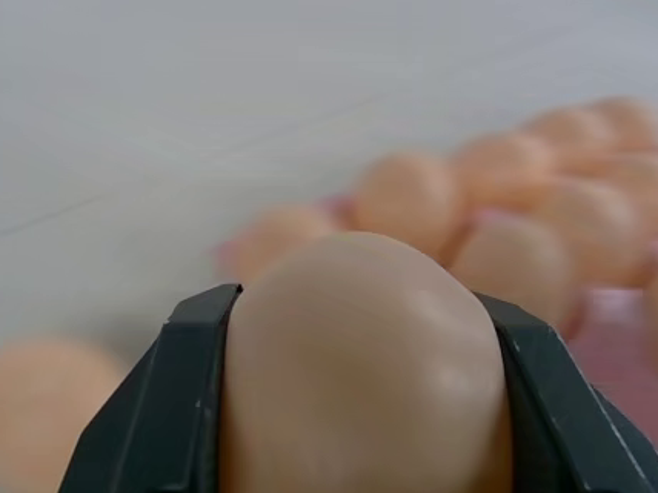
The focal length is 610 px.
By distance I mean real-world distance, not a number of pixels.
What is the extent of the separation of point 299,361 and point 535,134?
0.220m

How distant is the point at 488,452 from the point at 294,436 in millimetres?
21

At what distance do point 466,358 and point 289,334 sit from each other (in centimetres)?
2.0

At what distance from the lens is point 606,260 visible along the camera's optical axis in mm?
192

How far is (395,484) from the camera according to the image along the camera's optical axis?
6.3 centimetres

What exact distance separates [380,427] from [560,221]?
0.508ft

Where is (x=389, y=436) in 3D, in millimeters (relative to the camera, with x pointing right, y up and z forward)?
(6, -20, 63)

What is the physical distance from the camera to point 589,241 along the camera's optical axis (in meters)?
0.194

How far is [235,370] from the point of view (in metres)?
0.070

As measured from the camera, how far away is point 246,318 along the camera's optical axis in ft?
0.241

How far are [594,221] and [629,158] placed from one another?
59mm

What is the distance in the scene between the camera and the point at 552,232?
194 millimetres

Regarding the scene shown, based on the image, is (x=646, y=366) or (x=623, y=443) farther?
(x=646, y=366)

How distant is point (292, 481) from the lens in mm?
64

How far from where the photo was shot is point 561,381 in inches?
2.68

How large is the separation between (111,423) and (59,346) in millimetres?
98

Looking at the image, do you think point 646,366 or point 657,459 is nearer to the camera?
point 657,459

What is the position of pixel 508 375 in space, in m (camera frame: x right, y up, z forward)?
(0.021, -0.015, 0.072)

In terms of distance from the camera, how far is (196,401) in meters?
0.063

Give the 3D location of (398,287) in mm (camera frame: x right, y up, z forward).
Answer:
(8, -5, 72)
